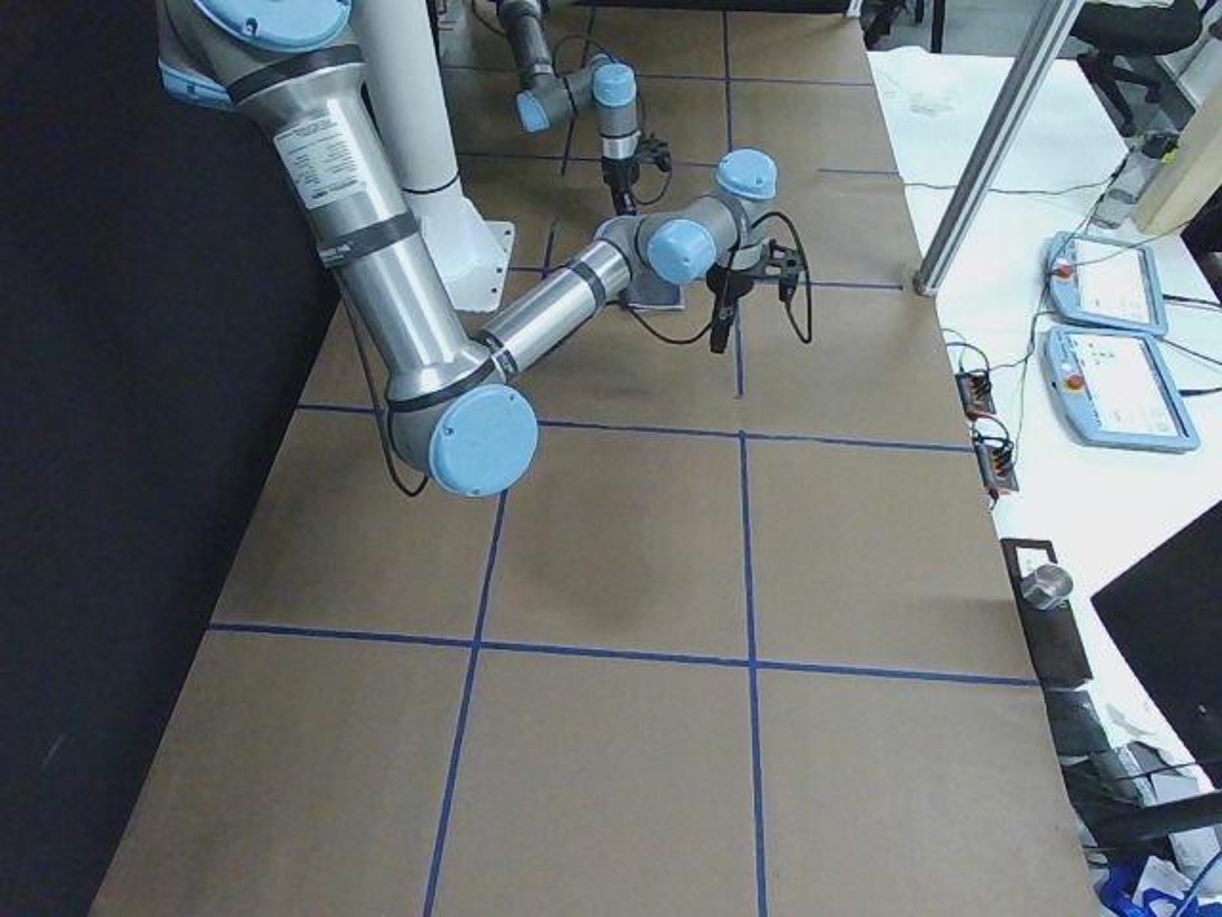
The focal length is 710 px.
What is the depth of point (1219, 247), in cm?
184.1
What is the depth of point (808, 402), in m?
1.279
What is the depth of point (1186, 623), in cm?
85.6
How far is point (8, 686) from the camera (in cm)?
79.1
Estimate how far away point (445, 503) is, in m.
1.153
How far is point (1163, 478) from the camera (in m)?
1.308
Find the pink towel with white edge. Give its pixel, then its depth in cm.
(646, 289), 142.8 cm
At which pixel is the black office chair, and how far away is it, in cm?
(1119, 42), 304.2 cm
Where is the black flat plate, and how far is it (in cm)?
(1056, 652), 105.4 cm
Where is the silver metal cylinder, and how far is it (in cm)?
(1051, 585), 109.4 cm
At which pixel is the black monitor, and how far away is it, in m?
(1167, 606), 0.878 m
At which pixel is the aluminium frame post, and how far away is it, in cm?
(936, 262), 137.8 cm
